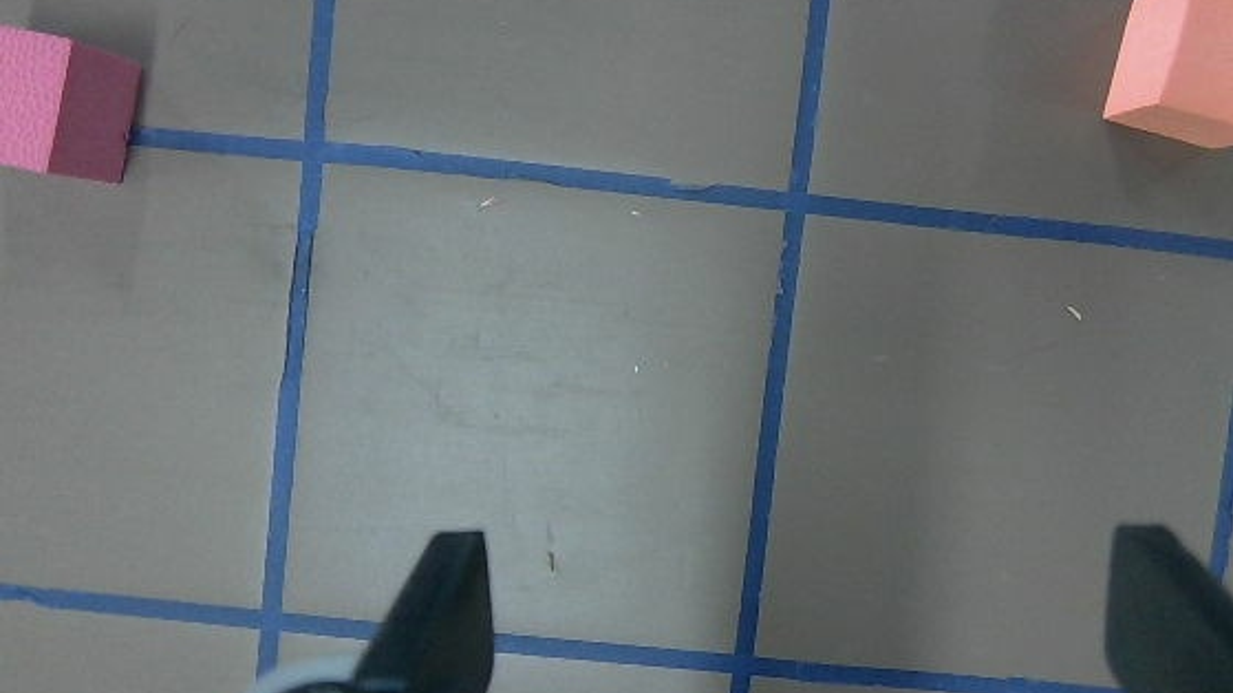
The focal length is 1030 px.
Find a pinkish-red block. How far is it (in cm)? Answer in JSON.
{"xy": [67, 91], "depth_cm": 44.8}
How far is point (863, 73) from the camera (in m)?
0.513
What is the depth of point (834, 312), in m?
0.519
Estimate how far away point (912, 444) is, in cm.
52.4
